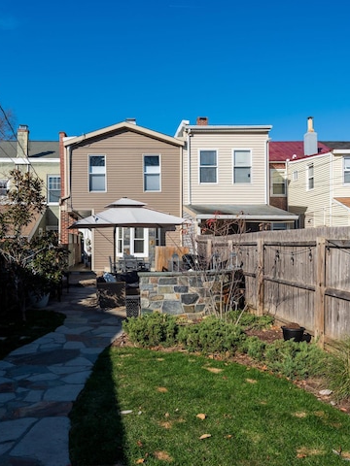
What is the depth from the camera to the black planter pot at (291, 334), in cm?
614.6
